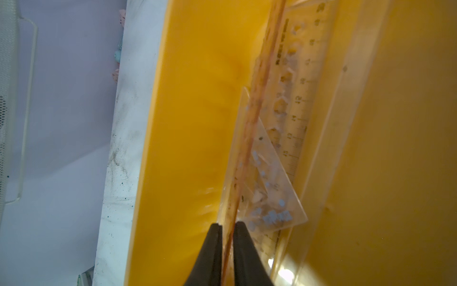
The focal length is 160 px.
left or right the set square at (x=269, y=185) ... right
